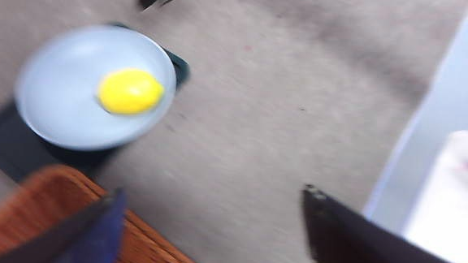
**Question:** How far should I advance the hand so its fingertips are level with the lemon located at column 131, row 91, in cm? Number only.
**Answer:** 32.2

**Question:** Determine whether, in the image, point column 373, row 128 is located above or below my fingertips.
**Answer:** Above

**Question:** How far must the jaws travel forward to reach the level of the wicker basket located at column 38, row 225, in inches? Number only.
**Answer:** 8.5

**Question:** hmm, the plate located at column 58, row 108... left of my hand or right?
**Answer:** left

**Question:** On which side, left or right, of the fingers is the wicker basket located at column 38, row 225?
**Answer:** left

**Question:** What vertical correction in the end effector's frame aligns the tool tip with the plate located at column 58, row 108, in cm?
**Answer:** down 8.3

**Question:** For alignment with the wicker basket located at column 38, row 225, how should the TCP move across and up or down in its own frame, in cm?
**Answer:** left 18.7, down 16.8

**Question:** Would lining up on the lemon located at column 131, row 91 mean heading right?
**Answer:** No

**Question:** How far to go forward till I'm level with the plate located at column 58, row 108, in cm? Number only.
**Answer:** 35.9

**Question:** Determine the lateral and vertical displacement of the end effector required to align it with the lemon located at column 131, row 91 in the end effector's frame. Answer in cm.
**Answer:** left 10.1, down 4.9

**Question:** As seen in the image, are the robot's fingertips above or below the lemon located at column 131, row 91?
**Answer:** Below

